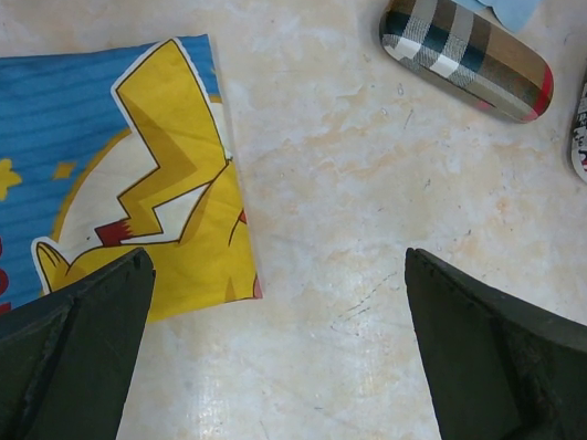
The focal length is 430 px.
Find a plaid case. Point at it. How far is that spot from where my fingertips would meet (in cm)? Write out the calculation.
Where the fingertips would meet: at (279, 261), depth ~ 14.9 cm
Plaid case: at (439, 39), depth ~ 32.7 cm
Forward = object depth - fingertip depth = 32.7 - 14.9 = 17.8 cm
Right of the fingertips ~ 12.3 cm
Down from the fingertips ~ -14.6 cm
Distance = sqrt(forward**2 + right**2 + down**2) = sqrt(17.8**2 + 12.3**2 + (-14.6)**2) = 26.1 cm
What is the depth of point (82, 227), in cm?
27.9
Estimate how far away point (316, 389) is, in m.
0.315
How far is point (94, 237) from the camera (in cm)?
27.9
